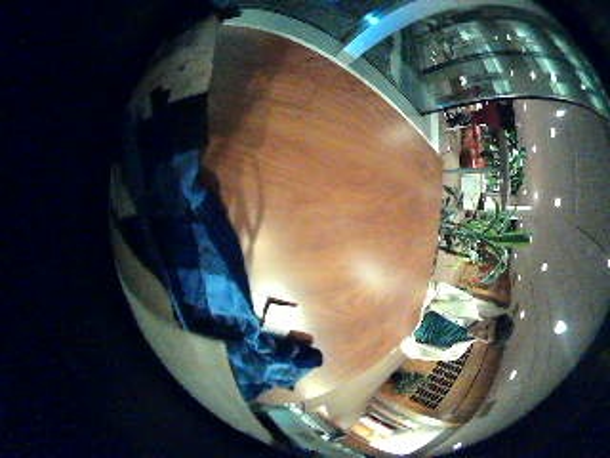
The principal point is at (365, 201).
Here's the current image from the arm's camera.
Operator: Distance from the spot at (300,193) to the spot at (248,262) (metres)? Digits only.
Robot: 0.081
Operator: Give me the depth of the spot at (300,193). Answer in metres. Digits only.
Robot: 0.133
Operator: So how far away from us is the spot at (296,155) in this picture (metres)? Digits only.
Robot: 0.127
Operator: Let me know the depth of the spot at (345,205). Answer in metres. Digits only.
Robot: 0.172
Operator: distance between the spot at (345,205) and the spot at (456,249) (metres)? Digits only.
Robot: 1.010
